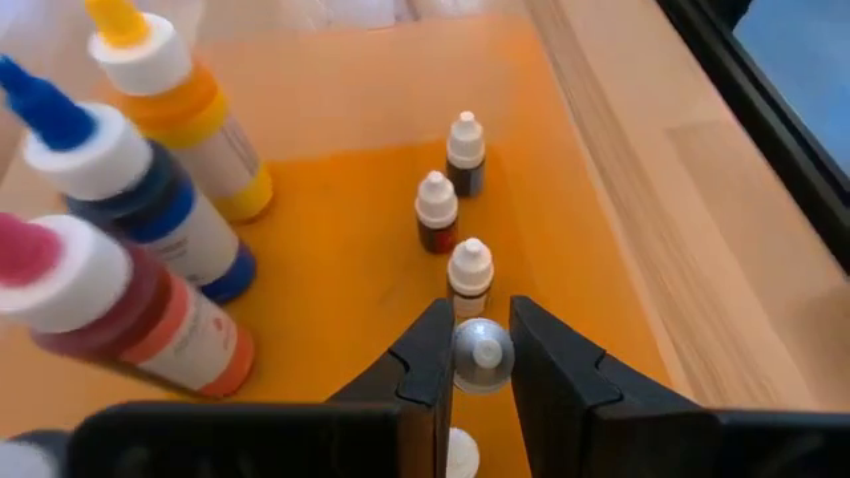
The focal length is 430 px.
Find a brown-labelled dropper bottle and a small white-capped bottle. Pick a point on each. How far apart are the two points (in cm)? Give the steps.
Brown-labelled dropper bottle: pixel (434, 205), depth ≈ 17.9 cm
Small white-capped bottle: pixel (470, 263), depth ≈ 15.9 cm
Gap across the image ≈ 2.7 cm
Depth gap = 17.9 - 15.9 = 2.0 cm
Distance = √(gap across the image² + depth gap²) = √(2.7² + 2.0²) = 3.4 cm
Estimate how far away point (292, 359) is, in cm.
18.5
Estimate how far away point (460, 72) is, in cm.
27.5
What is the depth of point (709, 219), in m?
0.22
